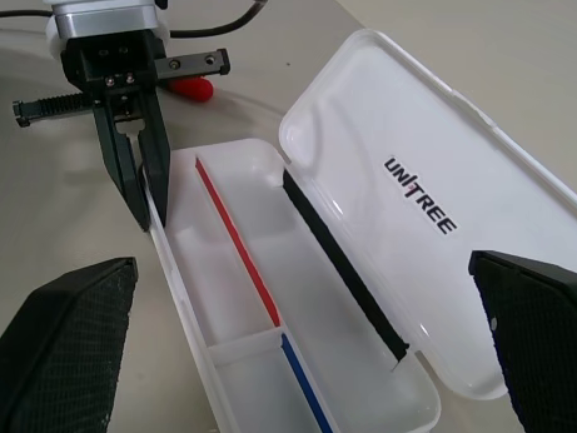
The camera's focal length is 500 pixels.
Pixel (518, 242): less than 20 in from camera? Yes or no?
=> Yes
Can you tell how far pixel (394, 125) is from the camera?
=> 25.5 cm
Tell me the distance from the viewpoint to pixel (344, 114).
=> 27.7 cm
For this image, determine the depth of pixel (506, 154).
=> 21.4 cm
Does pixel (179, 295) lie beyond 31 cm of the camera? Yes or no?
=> No
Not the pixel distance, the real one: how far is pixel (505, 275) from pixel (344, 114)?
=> 19.8 cm
